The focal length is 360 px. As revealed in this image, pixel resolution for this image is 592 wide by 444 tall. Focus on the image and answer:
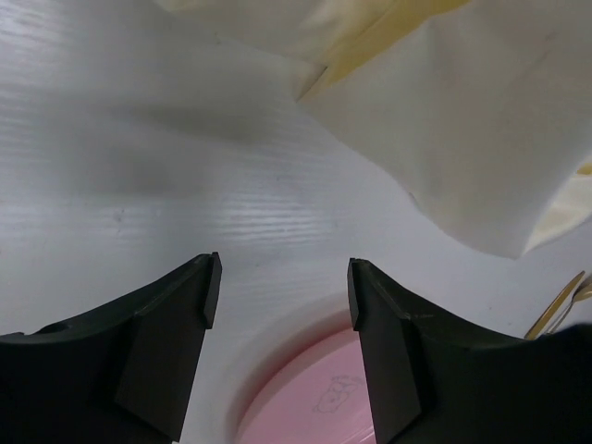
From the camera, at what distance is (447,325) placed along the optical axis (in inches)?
3.17

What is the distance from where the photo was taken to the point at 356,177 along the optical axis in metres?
0.205

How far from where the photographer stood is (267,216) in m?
0.192

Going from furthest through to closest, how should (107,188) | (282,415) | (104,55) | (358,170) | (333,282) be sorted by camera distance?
(282,415) > (333,282) > (358,170) > (107,188) > (104,55)

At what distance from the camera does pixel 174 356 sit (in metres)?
0.106

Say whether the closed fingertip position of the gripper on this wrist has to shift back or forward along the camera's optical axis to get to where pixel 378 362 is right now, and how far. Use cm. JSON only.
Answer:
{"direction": "back", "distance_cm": 4.6}

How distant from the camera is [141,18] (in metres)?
0.130

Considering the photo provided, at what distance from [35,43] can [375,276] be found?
0.455ft

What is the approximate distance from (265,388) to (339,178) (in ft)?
0.527

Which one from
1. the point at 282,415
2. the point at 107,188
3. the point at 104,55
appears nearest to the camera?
the point at 104,55

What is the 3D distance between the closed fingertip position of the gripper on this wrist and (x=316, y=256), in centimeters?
7.4

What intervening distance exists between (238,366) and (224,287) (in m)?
0.074

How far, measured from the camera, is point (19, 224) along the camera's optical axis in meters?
0.146

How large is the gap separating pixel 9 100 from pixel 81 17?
0.039 metres

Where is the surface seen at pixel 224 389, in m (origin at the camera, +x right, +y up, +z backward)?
(-0.049, -0.113, -0.249)

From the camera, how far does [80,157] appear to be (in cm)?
14.4

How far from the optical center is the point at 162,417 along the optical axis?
9.7cm

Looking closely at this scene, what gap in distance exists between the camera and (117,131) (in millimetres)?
145

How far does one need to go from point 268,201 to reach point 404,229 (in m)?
0.105

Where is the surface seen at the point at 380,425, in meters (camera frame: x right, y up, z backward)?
(0.024, -0.057, -0.102)

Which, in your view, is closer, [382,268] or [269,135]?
[269,135]

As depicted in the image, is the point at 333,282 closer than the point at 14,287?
No

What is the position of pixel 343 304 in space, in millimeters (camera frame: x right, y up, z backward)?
(33, -55, -253)

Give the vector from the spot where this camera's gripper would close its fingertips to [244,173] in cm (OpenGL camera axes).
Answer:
(-1.8, 4.1, -2.4)

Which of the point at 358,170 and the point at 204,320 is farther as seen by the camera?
the point at 358,170

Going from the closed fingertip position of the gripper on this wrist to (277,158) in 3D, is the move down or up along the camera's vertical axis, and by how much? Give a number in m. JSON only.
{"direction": "up", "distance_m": 0.049}

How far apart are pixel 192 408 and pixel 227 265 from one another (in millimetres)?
118
